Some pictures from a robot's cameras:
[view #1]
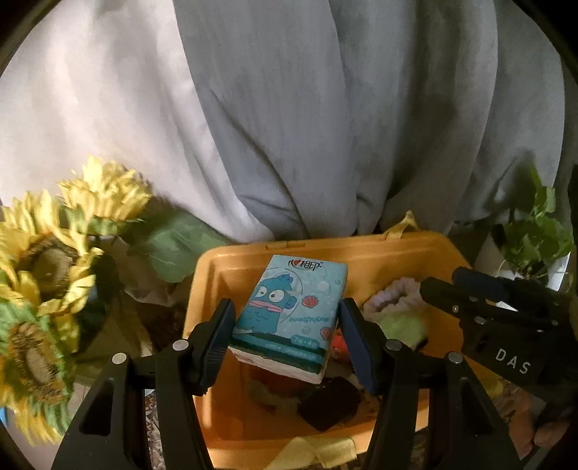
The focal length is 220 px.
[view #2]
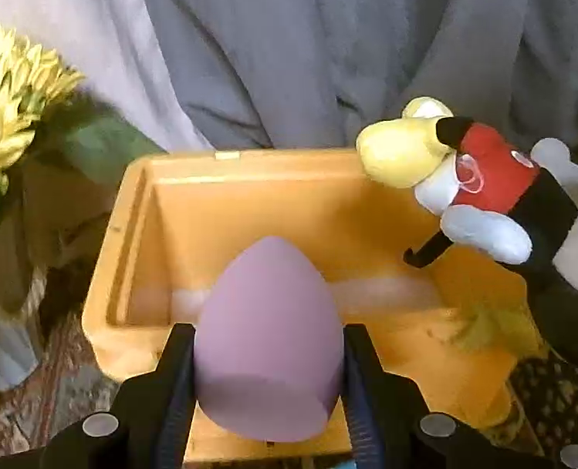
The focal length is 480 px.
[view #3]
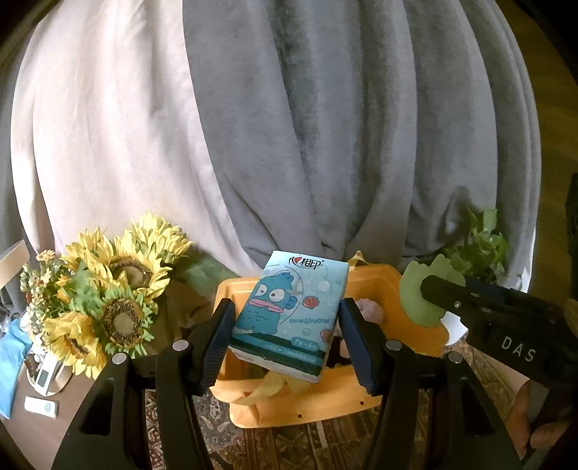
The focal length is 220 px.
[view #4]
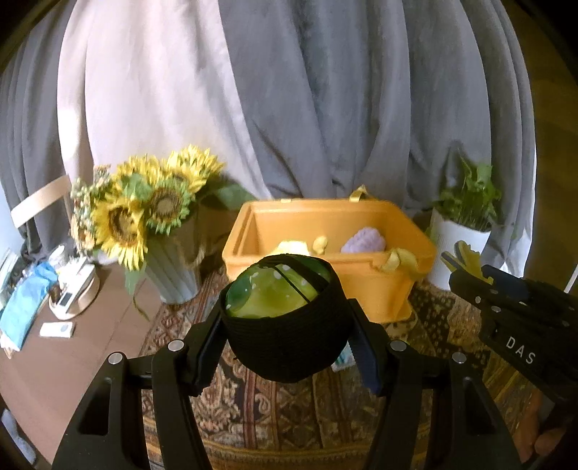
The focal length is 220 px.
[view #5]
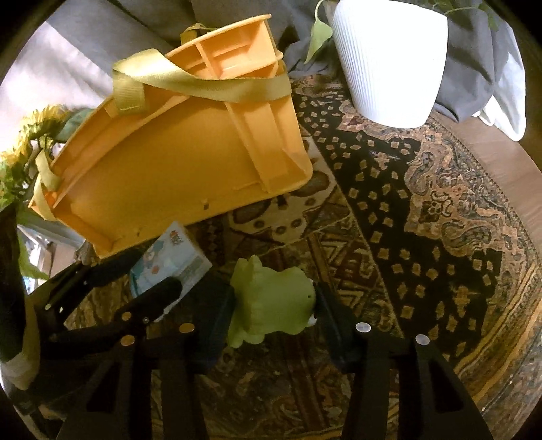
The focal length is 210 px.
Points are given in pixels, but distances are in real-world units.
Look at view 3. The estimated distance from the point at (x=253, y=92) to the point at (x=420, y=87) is 12 in.
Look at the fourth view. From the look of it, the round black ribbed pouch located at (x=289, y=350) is 3 in from the camera.
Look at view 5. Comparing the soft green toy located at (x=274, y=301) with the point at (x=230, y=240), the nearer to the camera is the soft green toy located at (x=274, y=301).
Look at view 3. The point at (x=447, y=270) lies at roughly 6 in from the camera.
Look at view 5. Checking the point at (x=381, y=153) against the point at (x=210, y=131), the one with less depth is the point at (x=210, y=131).
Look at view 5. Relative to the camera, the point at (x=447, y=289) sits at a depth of 4 in.
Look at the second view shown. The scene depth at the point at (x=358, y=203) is 16 in.
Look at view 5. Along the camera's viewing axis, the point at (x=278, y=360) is 5 in out.
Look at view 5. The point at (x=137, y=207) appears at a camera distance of 7 in.
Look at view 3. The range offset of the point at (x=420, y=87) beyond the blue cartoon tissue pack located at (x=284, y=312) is 6 in.
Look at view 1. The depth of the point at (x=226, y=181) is 11 in.
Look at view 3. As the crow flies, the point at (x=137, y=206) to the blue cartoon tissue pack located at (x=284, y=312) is 13 in.
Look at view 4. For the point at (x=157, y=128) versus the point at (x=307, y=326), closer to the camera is the point at (x=307, y=326).
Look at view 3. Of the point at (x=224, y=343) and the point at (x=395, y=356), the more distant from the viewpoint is the point at (x=224, y=343).
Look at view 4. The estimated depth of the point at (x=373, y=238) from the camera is 16 in.
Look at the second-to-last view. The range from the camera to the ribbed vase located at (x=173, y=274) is 13 in.
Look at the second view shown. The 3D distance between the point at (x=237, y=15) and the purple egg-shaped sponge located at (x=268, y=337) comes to 12 in.
